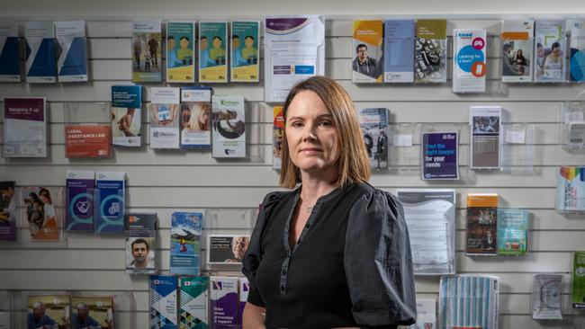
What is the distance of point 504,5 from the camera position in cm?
287

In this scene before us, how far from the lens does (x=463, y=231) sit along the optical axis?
2885 millimetres

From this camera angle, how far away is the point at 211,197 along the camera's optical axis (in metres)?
2.93

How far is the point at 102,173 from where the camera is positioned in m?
2.93

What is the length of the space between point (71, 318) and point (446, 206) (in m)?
2.42

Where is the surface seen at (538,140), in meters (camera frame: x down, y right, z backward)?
(-0.15, 1.50, -2.87)

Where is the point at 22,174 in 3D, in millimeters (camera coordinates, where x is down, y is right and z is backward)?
(66, -1717, -2998)

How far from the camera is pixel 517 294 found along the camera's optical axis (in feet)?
9.43

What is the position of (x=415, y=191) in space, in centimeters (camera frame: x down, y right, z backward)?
(16, 74, -285)

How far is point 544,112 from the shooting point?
286cm

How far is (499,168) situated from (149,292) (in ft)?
7.45

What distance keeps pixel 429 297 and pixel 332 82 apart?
1867mm

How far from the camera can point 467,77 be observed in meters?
2.81

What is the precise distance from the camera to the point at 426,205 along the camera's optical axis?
2.84 metres

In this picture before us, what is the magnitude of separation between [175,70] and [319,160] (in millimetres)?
1712

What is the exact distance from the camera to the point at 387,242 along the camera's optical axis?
1340 millimetres

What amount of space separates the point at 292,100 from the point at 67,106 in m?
1.97

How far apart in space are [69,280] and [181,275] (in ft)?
2.36
